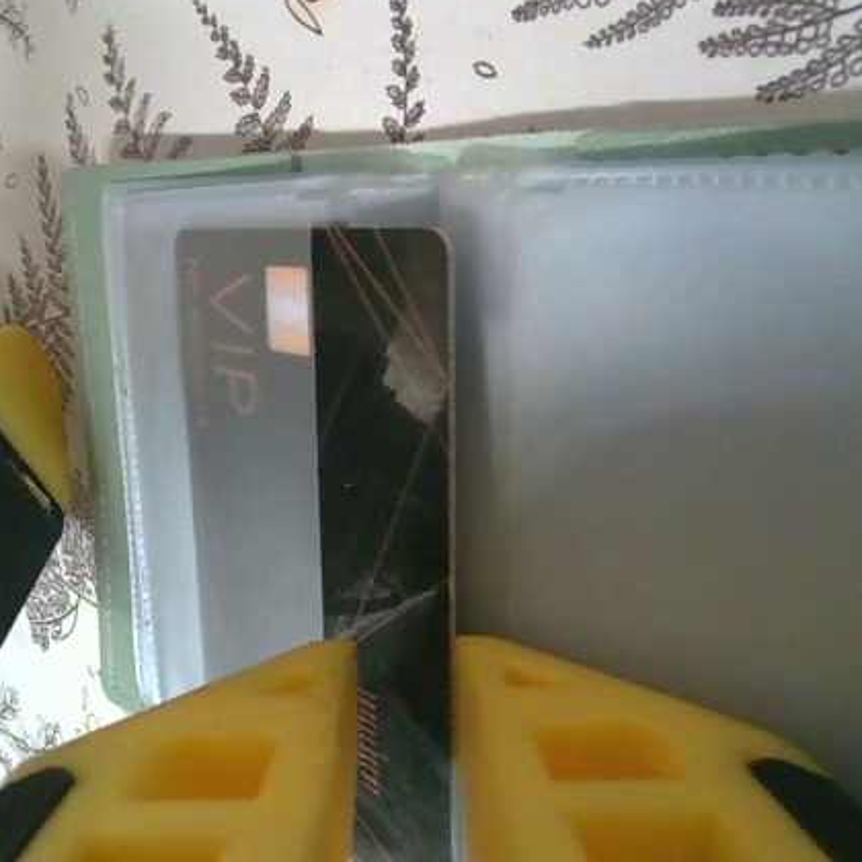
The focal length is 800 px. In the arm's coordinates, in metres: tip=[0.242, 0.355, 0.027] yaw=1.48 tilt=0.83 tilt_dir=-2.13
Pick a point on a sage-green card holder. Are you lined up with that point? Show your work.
Sage-green card holder: at (760, 454)
Going straight down, the gripper lands at: (439, 657)
Gap right in the image ~ 0.035 m
Gap up in the image ~ 0.029 m
Image right, in the arm's axes = (cos(yaw), sin(yaw)) = (cos(1.48), sin(1.48)) = (0.091, 0.996)
Image up, in the arm's axes = (-sin(yaw), cos(yaw)) = (-0.996, 0.091)
Move = gap right * image right + gap up * image up = 0.035 * (0.091, 0.996) + 0.029 * (-0.996, 0.091) = (-0.026, 0.037) m
New position = tip + move = (0.242, 0.355) + (-0.026, 0.037) = (0.216, 0.392) m
Length of the move = sqrt((-0.026)**2 + 0.037**2) = 0.045 m
Lined up (within 0.02 m)? 0.045 >= 0.02, so no
